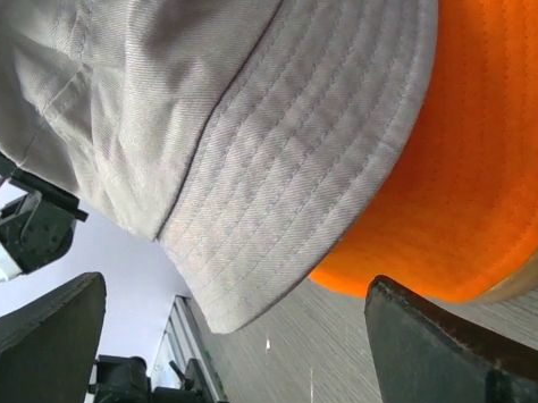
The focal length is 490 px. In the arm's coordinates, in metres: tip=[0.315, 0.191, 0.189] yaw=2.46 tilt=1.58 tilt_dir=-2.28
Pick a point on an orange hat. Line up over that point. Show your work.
Orange hat: at (453, 226)
Going straight down, the gripper lands at: (266, 293)
Offset right in the image ≈ 0.022 m
Offset up in the image ≈ 0.038 m
Image right, in the arm's axes = (cos(yaw), sin(yaw)) = (cos(2.46), sin(2.46)) = (-0.777, 0.630)
Image up, in the arm's axes = (-sin(yaw), cos(yaw)) = (-0.630, -0.777)
Move = offset right × image right + offset up × image up = 0.022 × (-0.777, 0.630) + 0.038 × (-0.630, -0.777) = (-0.041, -0.016) m
Goal = tip + move = (0.315, 0.191) + (-0.041, -0.016) = (0.274, 0.175) m
Distance to move = √((-0.041)² + (-0.016)²) = 0.044 m
Already lined up (within 0.02 m)? 0.044 ≥ 0.02, so no
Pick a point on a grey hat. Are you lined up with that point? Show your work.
Grey hat: at (192, 78)
Going straight down, the gripper lands at: (266, 293)
Offset right in the image ≈ 0.036 m (as if seen from straight overhead; perspective puts the point's pixel left of the landing spot)
Offset up in the image ≈ 0.040 m
Image right, in the arm's axes = (cos(yaw), sin(yaw)) = (cos(2.46), sin(2.46)) = (-0.777, 0.630)
Image up, in the arm's axes = (-sin(yaw), cos(yaw)) = (-0.630, -0.777)
Move = offset right × image right + offset up × image up = 0.036 × (-0.777, 0.630) + 0.040 × (-0.630, -0.777) = (-0.053, -0.008) m
Goal = tip + move = (0.315, 0.191) + (-0.053, -0.008) = (0.262, 0.183) m
Distance to move = √((-0.053)² + (-0.008)²) = 0.054 m
Lined up (within 0.02 m)? 0.054 ≥ 0.02, so no
